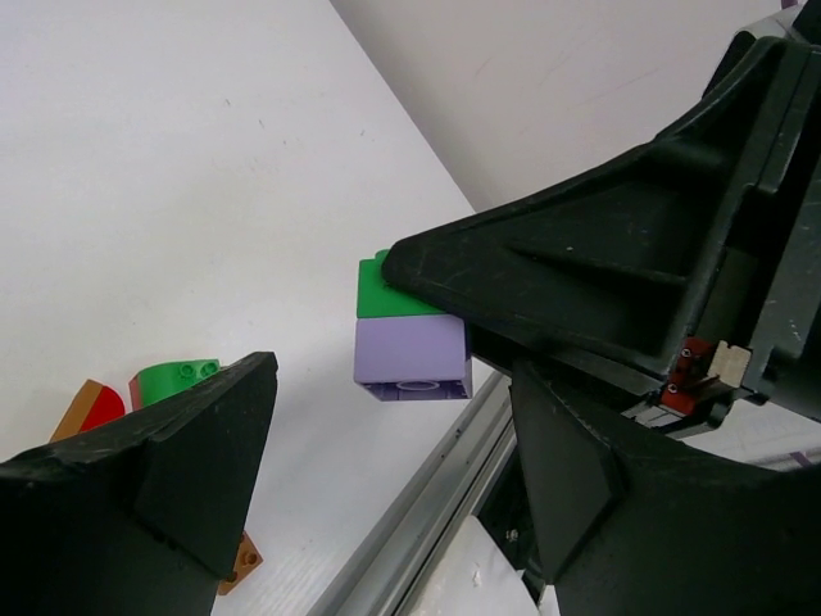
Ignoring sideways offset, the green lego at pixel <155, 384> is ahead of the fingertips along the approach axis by 3 inches.
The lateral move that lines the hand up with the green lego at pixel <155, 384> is 6 inches to the left.
